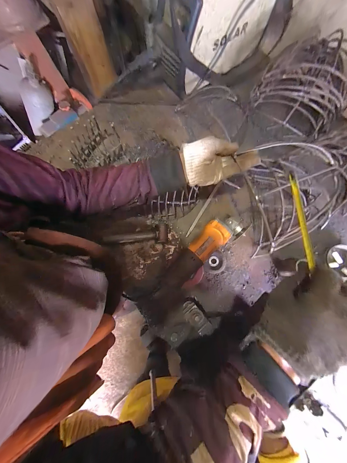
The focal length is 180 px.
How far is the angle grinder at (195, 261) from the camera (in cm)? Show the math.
Opposite edges: (232, 219), (144, 317)
Actual size parallel to the image plane ≈ 35.9 cm
Apparent size = sqrt((232 - 144)^2 + (317 - 219)^2) = 132 px
Depth = focal length * actual size / apparent size = 180 * 35.9 / 132 = 49.0 cm
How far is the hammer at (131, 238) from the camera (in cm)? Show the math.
Opposite edges: (102, 238), (168, 235)
Actual size parallel to the image plane ≈ 18.5 cm
Apparent size = sqrt((168 - 102)^2 + (238 - 235)^2) = 66 px
Depth = focal length * actual size / apparent size = 180 * 18.5 / 66 = 50.5 cm
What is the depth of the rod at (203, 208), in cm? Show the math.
Opposite edges: (219, 183), (186, 237)
Actual size parallel to the image plane ≈ 19.5 cm
Apparent size = sqrt((219 - 186)^2 + (237 - 183)^2) = 63 px
Depth = focal length * actual size / apparent size = 180 * 19.5 / 63 = 55.7 cm
